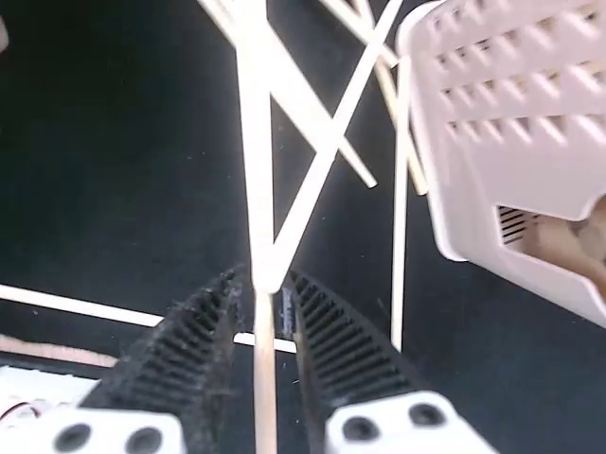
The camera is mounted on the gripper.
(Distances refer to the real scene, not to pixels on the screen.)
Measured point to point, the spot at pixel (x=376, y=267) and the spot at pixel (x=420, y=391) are 167 mm apart.
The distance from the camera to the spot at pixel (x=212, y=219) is 221 mm.
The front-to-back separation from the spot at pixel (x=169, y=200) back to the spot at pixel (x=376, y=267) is 35 mm.
